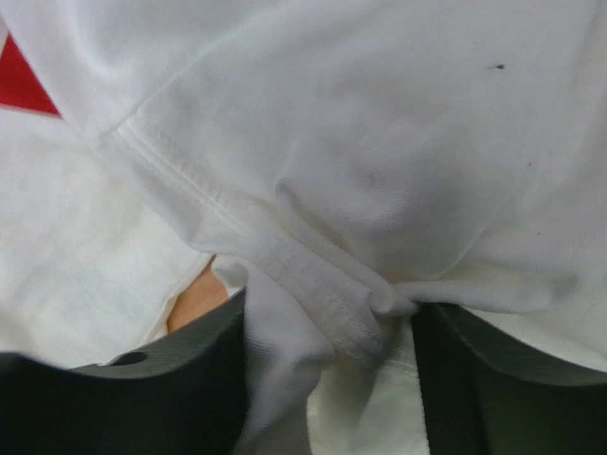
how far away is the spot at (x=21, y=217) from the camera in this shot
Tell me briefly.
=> I'd estimate 15 centimeters.
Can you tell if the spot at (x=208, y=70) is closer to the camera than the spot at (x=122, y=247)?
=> yes
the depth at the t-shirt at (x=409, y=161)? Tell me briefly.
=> The t-shirt at (x=409, y=161) sits about 11 centimeters away.
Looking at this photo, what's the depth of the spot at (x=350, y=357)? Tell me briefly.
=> Estimated at 12 centimeters.
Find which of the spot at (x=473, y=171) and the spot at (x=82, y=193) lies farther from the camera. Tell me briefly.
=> That's the spot at (x=82, y=193).
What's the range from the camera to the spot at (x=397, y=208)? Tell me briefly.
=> The depth is 12 centimeters.
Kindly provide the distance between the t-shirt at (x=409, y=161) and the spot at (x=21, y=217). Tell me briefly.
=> My estimate is 13 centimeters.
